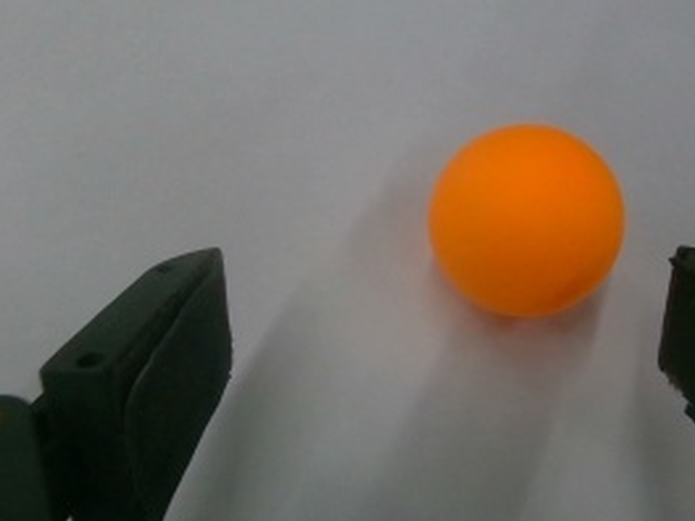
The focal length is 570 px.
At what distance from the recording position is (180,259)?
9.2 centimetres

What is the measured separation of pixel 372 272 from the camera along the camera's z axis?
0.443 ft

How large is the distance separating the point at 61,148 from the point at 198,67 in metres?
0.046

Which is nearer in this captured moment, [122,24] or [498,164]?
[498,164]

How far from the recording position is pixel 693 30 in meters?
0.199

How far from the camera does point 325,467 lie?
0.362 ft

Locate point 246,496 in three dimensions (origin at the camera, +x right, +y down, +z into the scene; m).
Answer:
(-0.018, 0.043, 0.107)

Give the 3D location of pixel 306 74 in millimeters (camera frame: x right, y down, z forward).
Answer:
(-12, -56, 172)

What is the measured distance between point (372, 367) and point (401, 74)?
97 millimetres

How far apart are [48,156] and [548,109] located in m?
0.141

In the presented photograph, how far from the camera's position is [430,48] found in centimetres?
18.3

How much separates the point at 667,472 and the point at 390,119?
11.1 centimetres

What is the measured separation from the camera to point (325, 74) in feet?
0.567

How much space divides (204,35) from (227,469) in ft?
0.433

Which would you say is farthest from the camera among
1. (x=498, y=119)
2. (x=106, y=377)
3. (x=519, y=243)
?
(x=498, y=119)

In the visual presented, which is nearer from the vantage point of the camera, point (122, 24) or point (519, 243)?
point (519, 243)

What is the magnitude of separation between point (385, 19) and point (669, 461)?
0.506ft

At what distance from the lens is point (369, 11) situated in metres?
0.192

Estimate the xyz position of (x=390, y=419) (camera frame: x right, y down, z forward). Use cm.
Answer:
(0.9, 3.2, 11.6)

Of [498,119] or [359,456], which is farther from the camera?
[498,119]

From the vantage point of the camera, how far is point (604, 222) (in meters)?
0.105

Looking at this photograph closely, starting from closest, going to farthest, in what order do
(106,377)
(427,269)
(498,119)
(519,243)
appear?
(106,377) → (519,243) → (427,269) → (498,119)

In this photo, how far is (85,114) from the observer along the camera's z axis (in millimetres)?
158
